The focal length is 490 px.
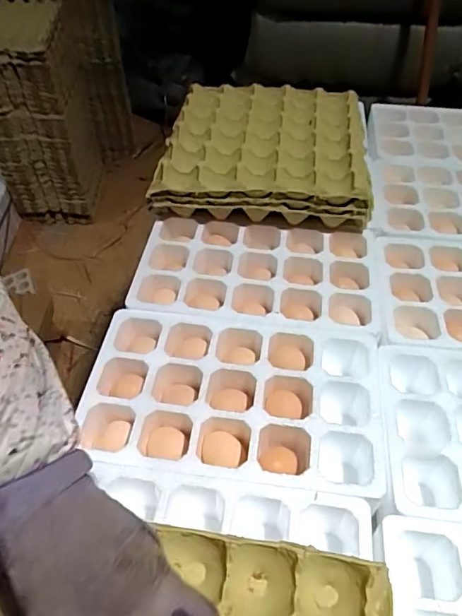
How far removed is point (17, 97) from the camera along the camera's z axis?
1.433 meters

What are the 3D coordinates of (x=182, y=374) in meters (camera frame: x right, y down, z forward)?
(-0.052, 0.071, 0.527)

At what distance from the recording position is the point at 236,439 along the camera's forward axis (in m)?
0.493

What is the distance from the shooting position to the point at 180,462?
1.466ft

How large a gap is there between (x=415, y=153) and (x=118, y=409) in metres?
0.607

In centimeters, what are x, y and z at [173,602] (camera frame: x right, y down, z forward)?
(-3.1, 16.0, 26.8)

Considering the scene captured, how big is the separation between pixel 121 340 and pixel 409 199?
44.7 cm

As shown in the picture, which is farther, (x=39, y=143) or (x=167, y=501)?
(x=39, y=143)

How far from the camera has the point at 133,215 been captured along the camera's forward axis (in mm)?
1879

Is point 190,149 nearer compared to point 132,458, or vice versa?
point 132,458

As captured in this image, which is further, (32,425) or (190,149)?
(190,149)

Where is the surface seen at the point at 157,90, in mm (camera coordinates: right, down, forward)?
(-275, -816, 1850)

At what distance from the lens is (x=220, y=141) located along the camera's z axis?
27.18 inches

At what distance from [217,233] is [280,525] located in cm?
38.9

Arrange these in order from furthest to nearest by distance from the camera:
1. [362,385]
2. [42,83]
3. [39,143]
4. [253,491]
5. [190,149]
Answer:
[39,143] → [42,83] → [190,149] → [362,385] → [253,491]

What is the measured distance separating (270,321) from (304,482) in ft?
0.607

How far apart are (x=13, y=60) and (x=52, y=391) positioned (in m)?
1.354

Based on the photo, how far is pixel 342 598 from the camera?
371mm

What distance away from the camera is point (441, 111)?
2.815ft

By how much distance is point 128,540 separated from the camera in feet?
0.897

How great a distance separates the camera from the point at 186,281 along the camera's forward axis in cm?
60.6

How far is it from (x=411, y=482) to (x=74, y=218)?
1661mm

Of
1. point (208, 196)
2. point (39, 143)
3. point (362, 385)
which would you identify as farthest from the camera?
point (39, 143)
